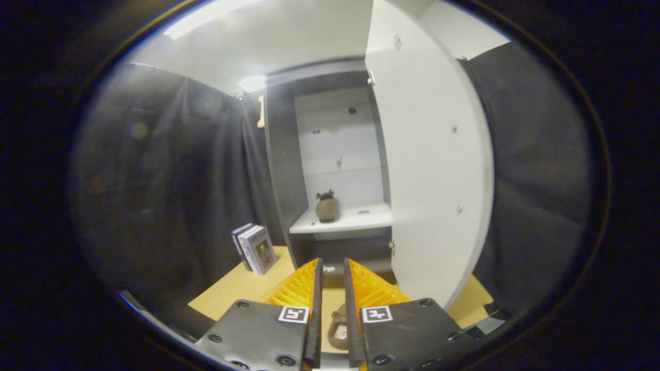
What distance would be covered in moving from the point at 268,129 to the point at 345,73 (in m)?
0.317

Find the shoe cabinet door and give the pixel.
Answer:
(434, 162)

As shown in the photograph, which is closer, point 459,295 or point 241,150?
point 459,295

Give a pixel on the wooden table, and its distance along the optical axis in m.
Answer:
(231, 293), 0.533 m

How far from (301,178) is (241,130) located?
72.2 centimetres

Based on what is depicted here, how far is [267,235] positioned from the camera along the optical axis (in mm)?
806

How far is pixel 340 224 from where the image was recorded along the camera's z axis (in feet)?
1.811

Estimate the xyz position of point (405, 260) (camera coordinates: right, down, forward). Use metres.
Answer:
(0.193, 0.222, 0.382)

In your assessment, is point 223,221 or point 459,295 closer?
point 459,295

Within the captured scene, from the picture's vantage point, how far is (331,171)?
80.2 cm

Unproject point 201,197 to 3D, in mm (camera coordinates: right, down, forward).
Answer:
(-669, 63, 728)

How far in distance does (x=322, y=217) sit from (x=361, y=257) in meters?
0.269

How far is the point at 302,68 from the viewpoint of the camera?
0.435 m

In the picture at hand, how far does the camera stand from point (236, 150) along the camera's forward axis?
102.1 centimetres

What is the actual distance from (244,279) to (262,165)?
2.637 ft

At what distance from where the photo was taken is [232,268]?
78.4 cm

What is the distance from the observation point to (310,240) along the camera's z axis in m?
0.746

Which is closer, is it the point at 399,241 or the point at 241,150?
the point at 399,241

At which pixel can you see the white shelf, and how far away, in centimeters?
[359, 219], 58.6 centimeters

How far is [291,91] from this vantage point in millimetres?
568
